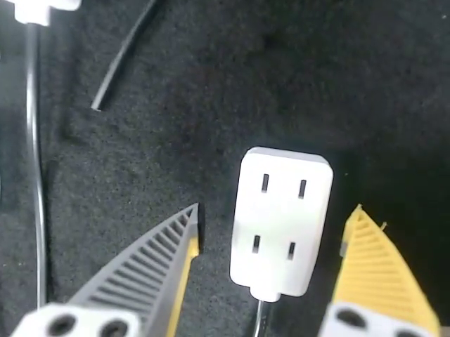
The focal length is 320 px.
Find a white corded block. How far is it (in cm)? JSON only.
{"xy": [285, 185], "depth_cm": 10.9}
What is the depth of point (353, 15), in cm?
11.1
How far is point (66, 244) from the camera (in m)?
0.15
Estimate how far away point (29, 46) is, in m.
0.14
